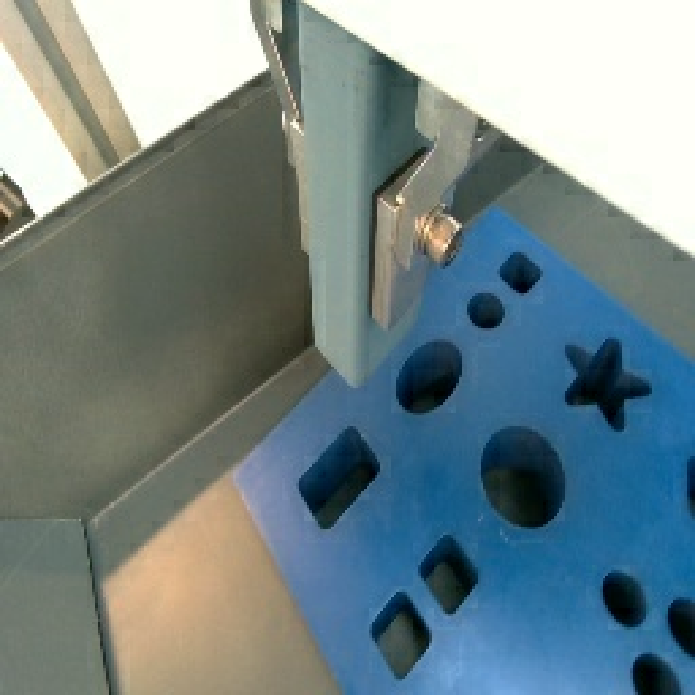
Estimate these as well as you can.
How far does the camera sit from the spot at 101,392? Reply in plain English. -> Looks like 277 mm.
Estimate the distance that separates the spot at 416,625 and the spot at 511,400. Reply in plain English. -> I'd say 113 mm.
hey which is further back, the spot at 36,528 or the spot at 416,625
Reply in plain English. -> It would be the spot at 36,528.
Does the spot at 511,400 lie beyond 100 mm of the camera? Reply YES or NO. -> YES
